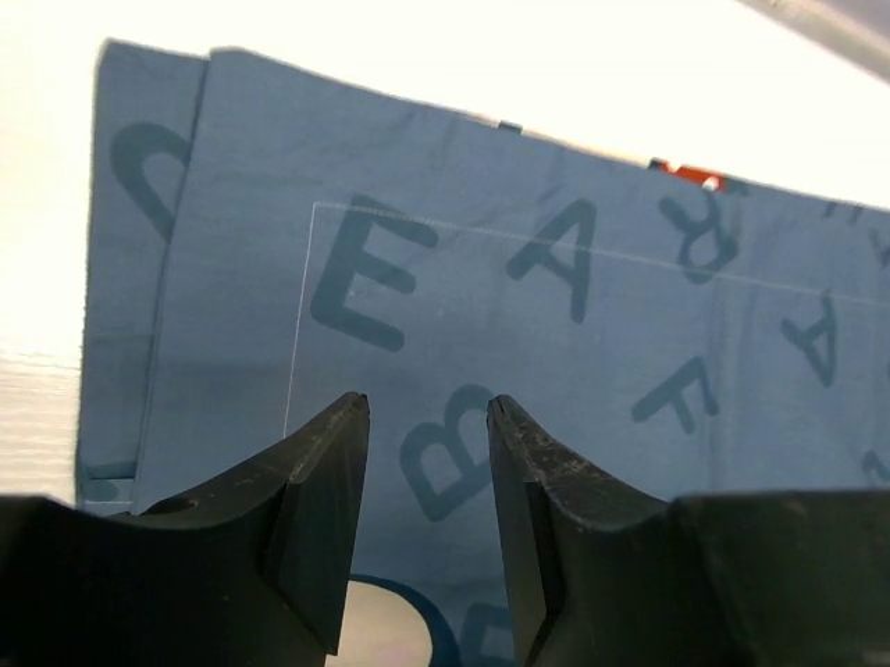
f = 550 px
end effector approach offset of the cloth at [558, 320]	9.2 centimeters
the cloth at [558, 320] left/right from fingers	right by 5.9 centimeters
